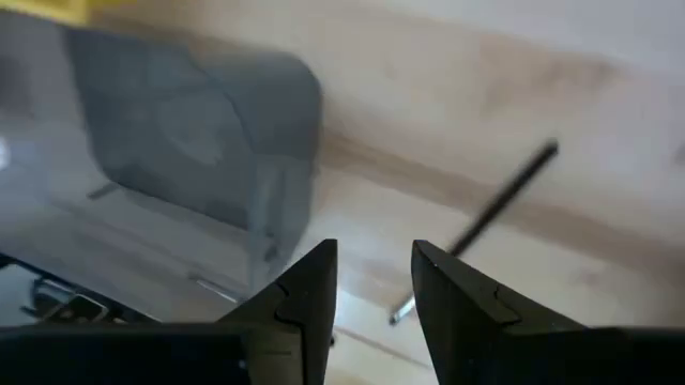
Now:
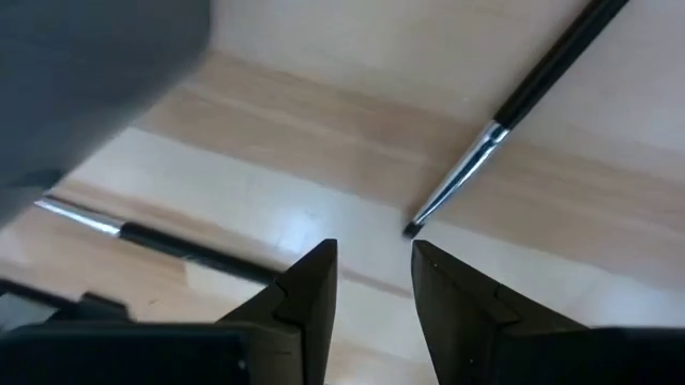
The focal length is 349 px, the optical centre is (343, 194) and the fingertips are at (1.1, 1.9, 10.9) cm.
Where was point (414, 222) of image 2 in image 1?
[395, 318]
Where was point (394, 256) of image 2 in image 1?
[385, 333]
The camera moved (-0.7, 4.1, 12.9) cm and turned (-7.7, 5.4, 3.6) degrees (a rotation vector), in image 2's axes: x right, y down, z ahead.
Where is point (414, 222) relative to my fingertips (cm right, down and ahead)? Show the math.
Match in image 1: (395, 318)
Lens distortion: small
Corrected for the turn = (395, 318) rotated by (7.7, -5.4, -3.6) degrees = (366, 264)
Shift in x = 366 - 414 = -48 px
Pixels from centre = 366 - 343 = 23 px
Depth = (focal length * move right - pixels from centre * move ahead) / shift = (349 * (-0.7) - 23 * 12.9) / (-48) = (-244.3 - 296.7) / (-48) = -541 / (-48) = 11.3 cm
Right of the camera = (x - centre x) * depth / focal length = (414 - 343) * 11.3 / 349 = 2.3 cm
Down from the camera = (y - centre y) * depth / focal length = (222 - 194) * 11.3 / 349 = 0.9 cm
Offset = (right, down, depth) - fingertips = (2.3, 0.9, 11.3) - (1.1, 1.9, 10.9) = (1.2, -1.0, 0.4) cm
Is that point where the fingertips would close? maybe
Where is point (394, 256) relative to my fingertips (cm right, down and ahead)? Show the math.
Match in image 1: (385, 333)
Lens distortion: small
Corrected for the turn = (385, 333) rotated by (7.7, -5.4, -3.6) degrees = (358, 279)
Shift in x = 358 - 394 = -36 px
Pixels from centre = 358 - 343 = 15 px
Depth = (focal length * move right - pixels from centre * move ahead) / shift = (349 * (-0.7) - 15 * 12.9) / (-36) = (-244.3 - 193.5) / (-36) = -437.8 / (-36) = 12.2 cm
Right of the camera = (x - centre x) * depth / focal length = (394 - 343) * 12.2 / 349 = 1.8 cm
Down from the camera = (y - centre y) * depth / focal length = (256 - 194) * 12.2 / 349 = 2.2 cm
Offset = (right, down, depth) - fingertips = (1.8, 2.2, 12.2) - (1.1, 1.9, 10.9) = (0.7, 0.3, 1.3) cm
Is that point where the fingertips would close? maybe
